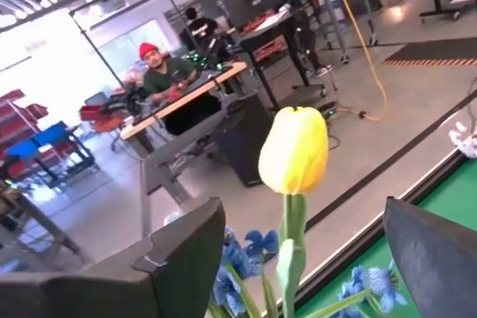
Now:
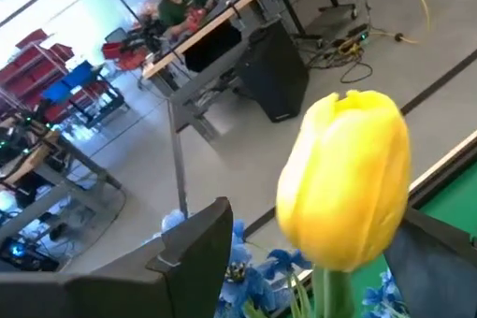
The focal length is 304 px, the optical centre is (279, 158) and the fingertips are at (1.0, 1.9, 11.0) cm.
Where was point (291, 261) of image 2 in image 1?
[261, 247]
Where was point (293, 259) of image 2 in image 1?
[265, 241]
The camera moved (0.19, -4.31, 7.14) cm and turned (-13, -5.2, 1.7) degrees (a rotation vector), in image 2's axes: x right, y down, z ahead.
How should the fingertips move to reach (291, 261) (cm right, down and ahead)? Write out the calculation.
In image 1: (261, 247)
Lens distortion: small
Without the rotation = (261, 247) rotated by (13, 5.2, -1.7) degrees = (290, 176)
Shift in y = 176 - 261 = -85 px
Pixels from centre = 176 - 158 = 18 px
Depth = (focal length * move down - pixels from centre * move ahead) / shift = (304 * (-4.31) - 18 * 7.14) / (-85) = (-1310.24 - 128.52) / (-85) = -1438.76 / (-85) = 16.9 cm
Right of the camera = (x - centre x) * depth / focal length = (291 - 279) * 16.9 / 304 = 0.7 cm
Down from the camera = (y - centre y) * depth / focal length = (261 - 158) * 16.9 / 304 = 5.7 cm
From the fingertips = (right, down, depth) - fingertips = (0.7, 5.7, 16.9) - (1.0, 1.9, 11.0) = (-0.3, 3.8, 5.9) cm
Would closing now pinch that exact spot? no
